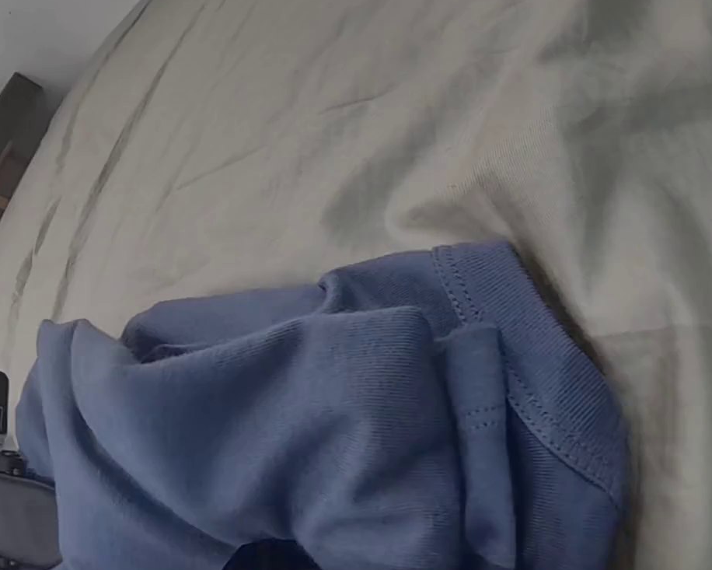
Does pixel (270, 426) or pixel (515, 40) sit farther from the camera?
pixel (515, 40)
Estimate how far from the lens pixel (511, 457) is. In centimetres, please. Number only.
8.6
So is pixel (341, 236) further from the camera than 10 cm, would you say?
yes
